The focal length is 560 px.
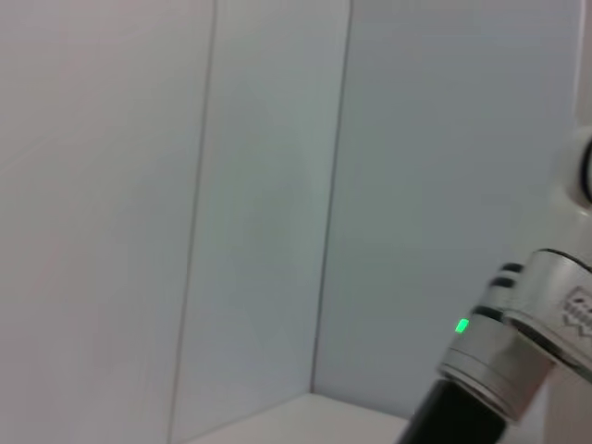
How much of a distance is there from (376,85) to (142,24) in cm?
54.2

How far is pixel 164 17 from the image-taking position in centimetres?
62.3

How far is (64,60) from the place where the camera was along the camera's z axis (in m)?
0.51

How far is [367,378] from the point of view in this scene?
0.99 metres

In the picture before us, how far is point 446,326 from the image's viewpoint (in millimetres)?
949

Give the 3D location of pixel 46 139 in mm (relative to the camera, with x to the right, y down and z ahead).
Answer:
(-214, -75, 501)

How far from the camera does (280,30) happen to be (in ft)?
2.79

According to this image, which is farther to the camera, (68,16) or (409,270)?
(409,270)

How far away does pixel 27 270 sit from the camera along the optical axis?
49.4cm

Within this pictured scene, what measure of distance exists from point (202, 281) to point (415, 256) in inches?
16.70

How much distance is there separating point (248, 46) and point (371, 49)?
13.63 inches

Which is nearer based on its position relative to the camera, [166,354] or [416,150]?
[166,354]

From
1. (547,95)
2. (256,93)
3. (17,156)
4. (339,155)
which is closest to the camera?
(17,156)

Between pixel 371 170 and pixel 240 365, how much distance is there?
433 millimetres

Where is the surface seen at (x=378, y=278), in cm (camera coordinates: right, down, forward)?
(15.8, 9.7, 100.4)

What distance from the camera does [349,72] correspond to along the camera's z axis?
41.62 inches

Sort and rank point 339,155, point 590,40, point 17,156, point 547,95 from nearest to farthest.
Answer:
point 17,156 < point 547,95 < point 339,155 < point 590,40

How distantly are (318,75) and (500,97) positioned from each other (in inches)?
12.09

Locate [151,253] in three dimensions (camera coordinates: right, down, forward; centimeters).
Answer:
(-15.5, 3.3, 63.0)

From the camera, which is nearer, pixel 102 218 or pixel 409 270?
pixel 102 218

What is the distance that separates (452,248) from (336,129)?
1.003 feet

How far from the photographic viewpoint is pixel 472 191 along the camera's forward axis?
956mm

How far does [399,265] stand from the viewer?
3.256 ft
